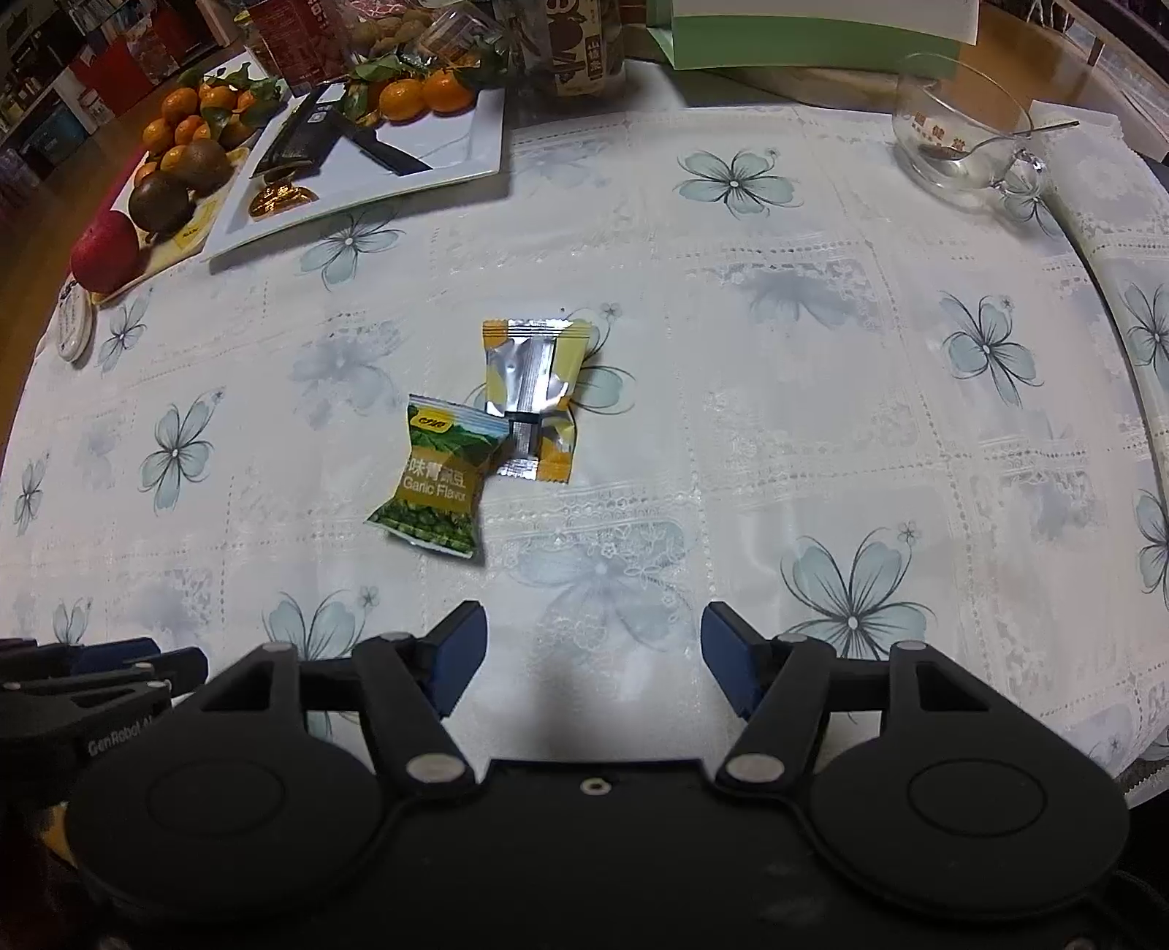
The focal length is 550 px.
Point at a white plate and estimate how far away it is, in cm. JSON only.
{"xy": [460, 146], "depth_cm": 32.9}
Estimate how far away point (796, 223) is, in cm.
28.4
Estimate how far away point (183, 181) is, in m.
0.342
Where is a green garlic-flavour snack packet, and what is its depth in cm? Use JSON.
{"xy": [457, 443], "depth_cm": 22.7}
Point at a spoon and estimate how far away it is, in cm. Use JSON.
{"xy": [939, 153], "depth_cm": 26.2}
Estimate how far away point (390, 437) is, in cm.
26.1
